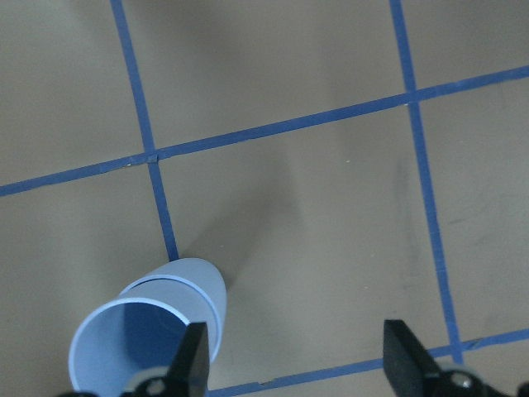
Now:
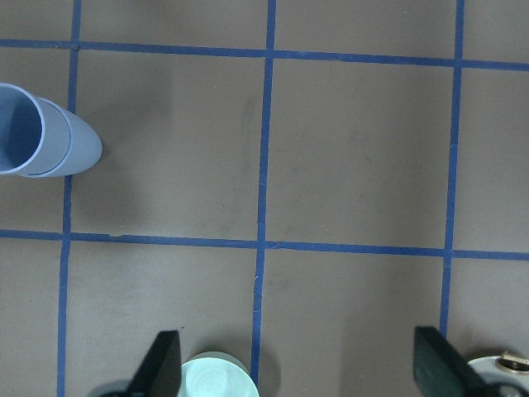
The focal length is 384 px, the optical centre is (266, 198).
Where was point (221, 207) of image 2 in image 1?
[394, 313]
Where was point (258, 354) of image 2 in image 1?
out of view
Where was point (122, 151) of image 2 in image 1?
[248, 275]
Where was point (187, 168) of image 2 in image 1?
[337, 276]
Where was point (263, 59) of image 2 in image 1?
[405, 106]
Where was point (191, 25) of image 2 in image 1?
[296, 88]
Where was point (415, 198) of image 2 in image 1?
out of view
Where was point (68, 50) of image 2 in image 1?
[145, 166]
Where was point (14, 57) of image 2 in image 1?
[79, 191]
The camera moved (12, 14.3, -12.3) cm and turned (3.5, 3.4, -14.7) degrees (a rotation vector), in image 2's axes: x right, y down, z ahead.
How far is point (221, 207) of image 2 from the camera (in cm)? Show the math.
In image 1: (394, 313)
Lens distortion: small
Without the rotation = (394, 313) rotated by (-3.5, -3.4, 14.7) degrees = (336, 363)
Parallax in y = 363 − 207 = 156 px
Pixels from centre = 363 − 198 = 165 px
Depth = (focal length × move down − pixels from centre × move ahead) ÷ parallax = (384 × 14.3 − 165 × (-12.3)) ÷ 156 = (5491.2 − (-2029.5)) ÷ 156 = 7520.7 ÷ 156 = 48.2 cm
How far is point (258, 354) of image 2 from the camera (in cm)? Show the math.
In image 1: out of view, so can't triangulate
Depth ≈ 48.5 cm
